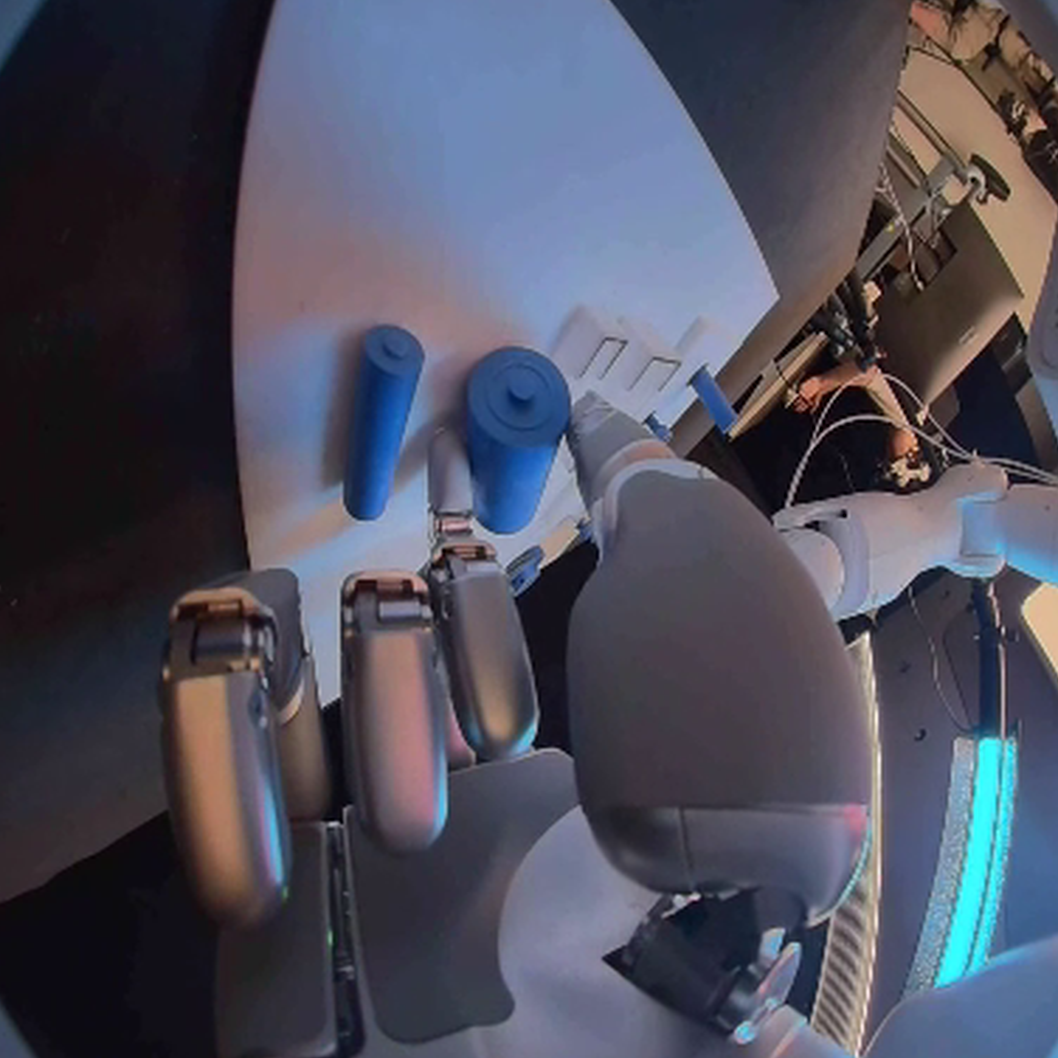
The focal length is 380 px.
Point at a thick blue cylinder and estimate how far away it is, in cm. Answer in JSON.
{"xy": [513, 434], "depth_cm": 11.9}
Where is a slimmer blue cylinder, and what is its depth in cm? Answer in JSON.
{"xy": [378, 415], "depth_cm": 8.1}
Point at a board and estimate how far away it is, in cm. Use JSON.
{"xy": [491, 116], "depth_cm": 5.7}
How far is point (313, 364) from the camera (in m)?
0.075
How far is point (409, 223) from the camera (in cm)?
6.6
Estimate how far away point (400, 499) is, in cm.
14.3
